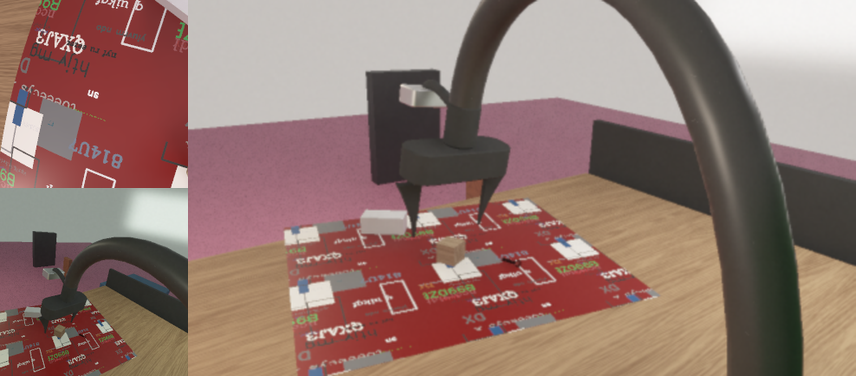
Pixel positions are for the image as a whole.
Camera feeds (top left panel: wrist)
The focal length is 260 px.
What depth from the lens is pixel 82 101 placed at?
0.785 ft

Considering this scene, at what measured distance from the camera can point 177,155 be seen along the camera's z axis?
0.20 metres

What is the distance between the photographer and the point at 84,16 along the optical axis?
0.803 feet

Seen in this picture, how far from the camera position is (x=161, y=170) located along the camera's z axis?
0.21 metres

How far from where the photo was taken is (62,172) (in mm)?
245
